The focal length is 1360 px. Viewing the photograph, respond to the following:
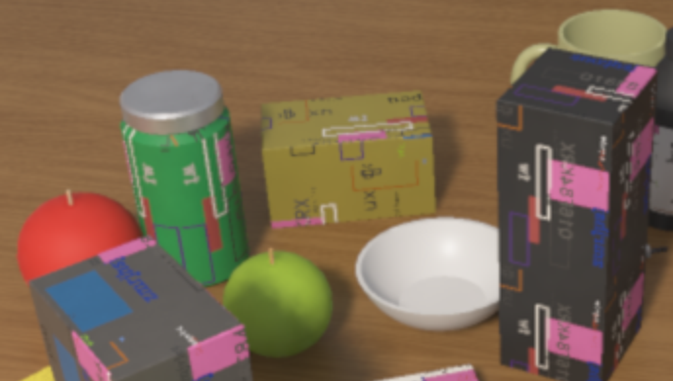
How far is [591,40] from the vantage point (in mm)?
1061

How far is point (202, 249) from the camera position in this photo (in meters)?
0.921

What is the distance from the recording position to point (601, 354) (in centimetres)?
79.9

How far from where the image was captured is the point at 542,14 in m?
1.283
